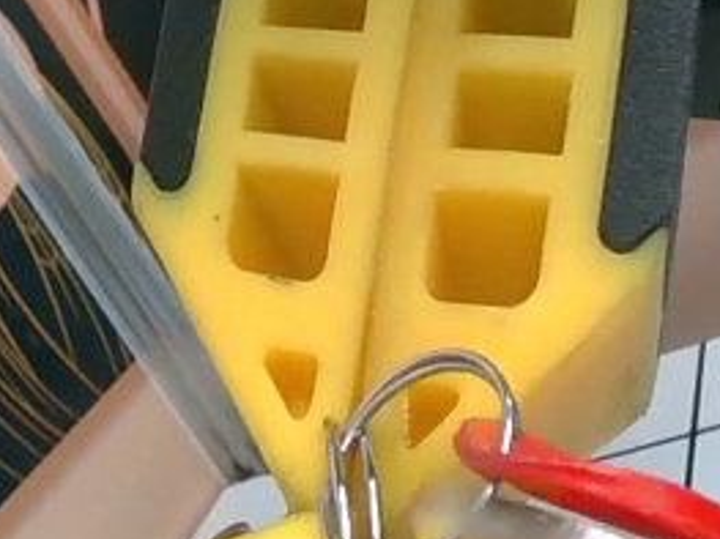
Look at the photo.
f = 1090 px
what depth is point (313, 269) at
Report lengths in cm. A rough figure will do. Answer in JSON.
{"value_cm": 11}
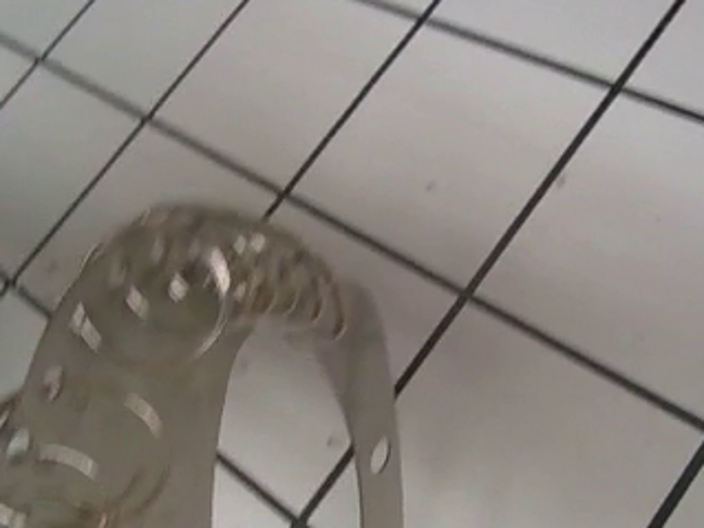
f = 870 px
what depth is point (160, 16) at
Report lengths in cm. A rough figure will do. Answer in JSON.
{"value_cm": 47}
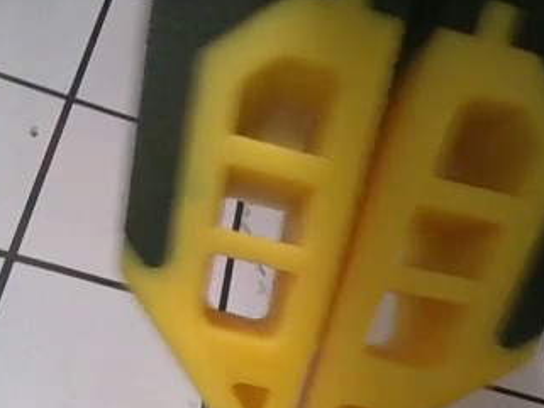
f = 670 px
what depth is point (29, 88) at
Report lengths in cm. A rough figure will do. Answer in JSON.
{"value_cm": 36}
